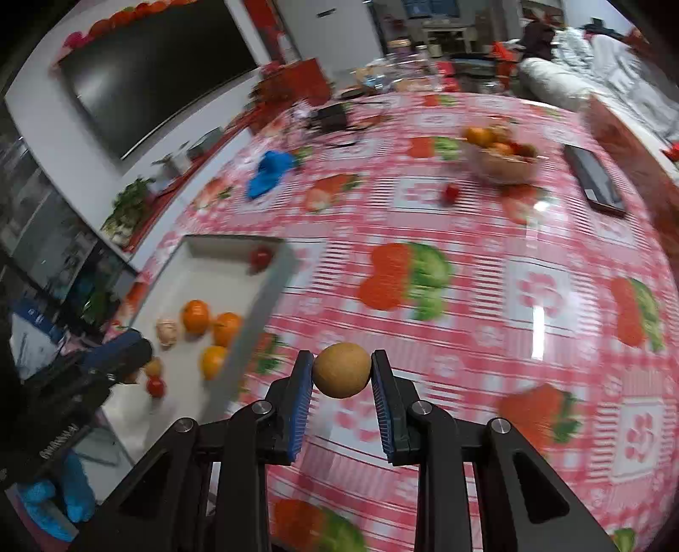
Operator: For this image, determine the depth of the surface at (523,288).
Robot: The distance from the camera to the surface at (523,288) comes out to 18.6 cm.
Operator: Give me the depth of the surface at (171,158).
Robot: Measured from the camera, the surface at (171,158) is 138.0 cm away.
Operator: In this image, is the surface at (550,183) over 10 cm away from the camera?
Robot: Yes
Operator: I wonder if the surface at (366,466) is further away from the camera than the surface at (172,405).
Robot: No
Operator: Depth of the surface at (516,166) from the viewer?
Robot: The surface at (516,166) sits 22.0 cm from the camera.
